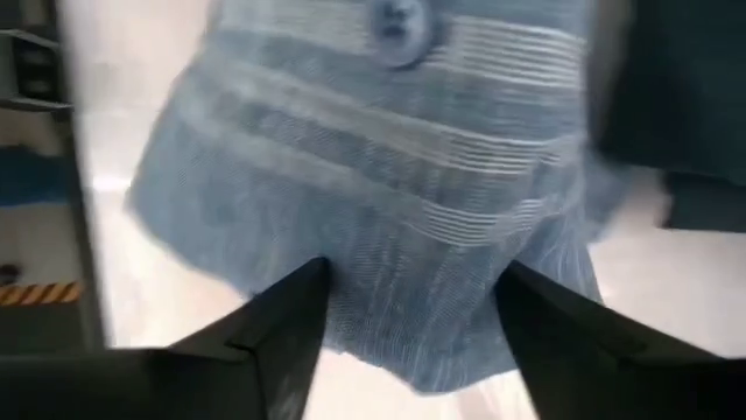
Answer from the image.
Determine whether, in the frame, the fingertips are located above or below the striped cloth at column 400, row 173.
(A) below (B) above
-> A
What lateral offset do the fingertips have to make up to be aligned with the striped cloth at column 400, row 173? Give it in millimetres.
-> 4 mm to the left.
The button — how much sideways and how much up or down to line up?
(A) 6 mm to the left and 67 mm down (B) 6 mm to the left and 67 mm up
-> B
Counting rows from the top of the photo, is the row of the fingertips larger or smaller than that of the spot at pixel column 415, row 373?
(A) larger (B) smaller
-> B
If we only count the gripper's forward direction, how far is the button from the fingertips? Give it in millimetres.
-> 15 mm.
